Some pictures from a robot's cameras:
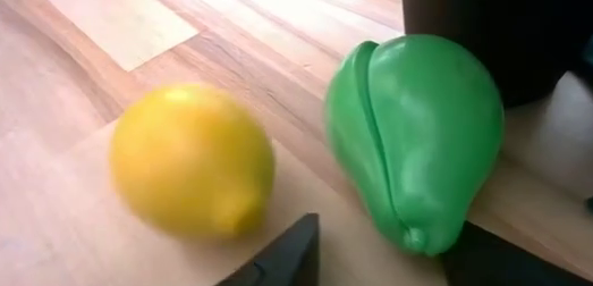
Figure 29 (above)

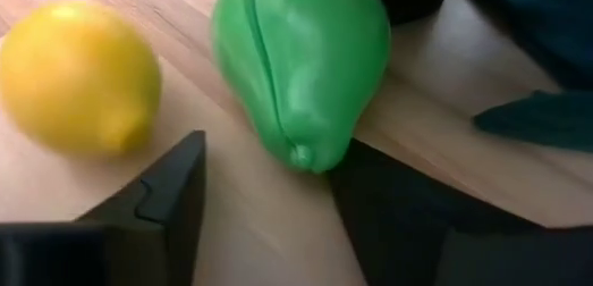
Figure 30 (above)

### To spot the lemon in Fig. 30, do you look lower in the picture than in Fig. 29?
no

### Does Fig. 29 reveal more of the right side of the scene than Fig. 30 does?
no

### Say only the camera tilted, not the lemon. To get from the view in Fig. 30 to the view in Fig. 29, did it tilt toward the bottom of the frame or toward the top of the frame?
toward the top of the frame

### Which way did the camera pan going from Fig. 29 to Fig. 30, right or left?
right

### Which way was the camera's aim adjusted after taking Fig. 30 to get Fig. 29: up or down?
up

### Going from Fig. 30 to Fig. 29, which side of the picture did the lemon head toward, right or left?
right

